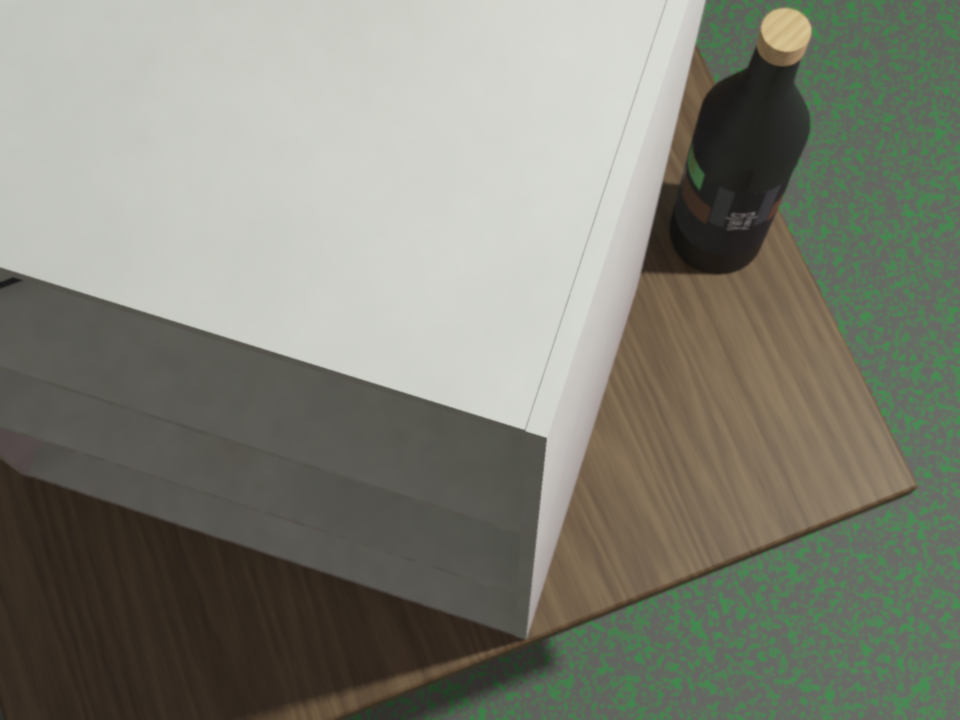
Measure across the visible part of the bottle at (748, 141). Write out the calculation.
Actual size ≈ 7.3 cm
Endpoints: (696, 123), (799, 158)
Size in the image = √((799 − 696)² + (158 − 123)²) = 109 px
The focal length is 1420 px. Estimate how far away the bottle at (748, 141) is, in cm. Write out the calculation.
Distance from the camera = focal length × actual size / size in the image = 1420 × 7.3 / 109 = 95.1 cm
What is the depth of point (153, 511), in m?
1.071
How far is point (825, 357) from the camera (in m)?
1.110
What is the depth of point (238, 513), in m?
1.070
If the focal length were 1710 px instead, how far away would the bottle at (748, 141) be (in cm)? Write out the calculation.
Distance from the camera = focal length × actual size / size in the image = 1710 × 7.3 / 109 = 114.5 cm
